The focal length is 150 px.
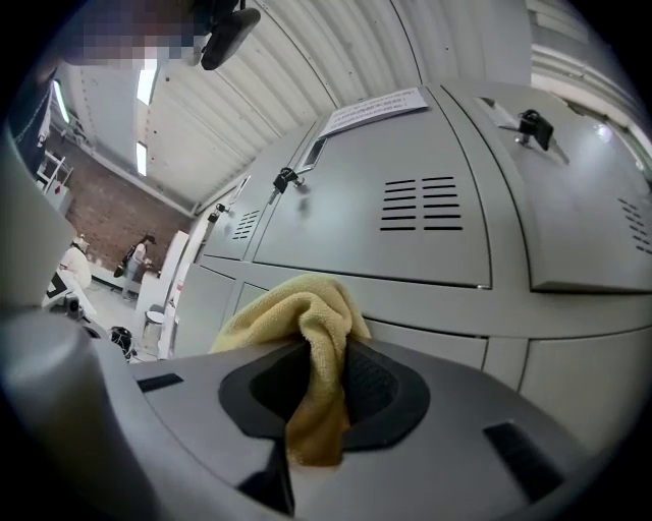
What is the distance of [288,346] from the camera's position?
0.081 meters

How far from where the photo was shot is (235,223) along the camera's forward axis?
0.317 m

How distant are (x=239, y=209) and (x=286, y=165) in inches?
6.16

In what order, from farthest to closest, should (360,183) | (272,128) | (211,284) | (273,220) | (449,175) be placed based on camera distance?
1. (272,128)
2. (211,284)
3. (273,220)
4. (360,183)
5. (449,175)

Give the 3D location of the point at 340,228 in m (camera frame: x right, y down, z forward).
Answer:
(0.013, -0.031, 0.154)

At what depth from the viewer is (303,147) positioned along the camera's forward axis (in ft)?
0.984

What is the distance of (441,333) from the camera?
0.079m

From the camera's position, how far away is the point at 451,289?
85 mm

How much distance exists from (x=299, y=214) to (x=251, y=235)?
109mm

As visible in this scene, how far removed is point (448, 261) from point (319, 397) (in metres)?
0.129

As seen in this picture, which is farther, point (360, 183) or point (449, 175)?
point (360, 183)

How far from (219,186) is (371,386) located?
12.234 ft

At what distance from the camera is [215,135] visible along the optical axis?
4.738 ft

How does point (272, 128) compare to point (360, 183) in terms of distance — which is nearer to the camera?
point (360, 183)

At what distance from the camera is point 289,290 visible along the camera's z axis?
104 millimetres

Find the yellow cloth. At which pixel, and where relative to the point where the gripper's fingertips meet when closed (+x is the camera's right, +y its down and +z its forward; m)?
(295,315), offset (-0.013, -0.016, -0.013)

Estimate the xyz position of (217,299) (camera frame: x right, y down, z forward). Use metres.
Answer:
(-0.195, 0.072, 0.233)

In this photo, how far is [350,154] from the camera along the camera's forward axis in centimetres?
19.9
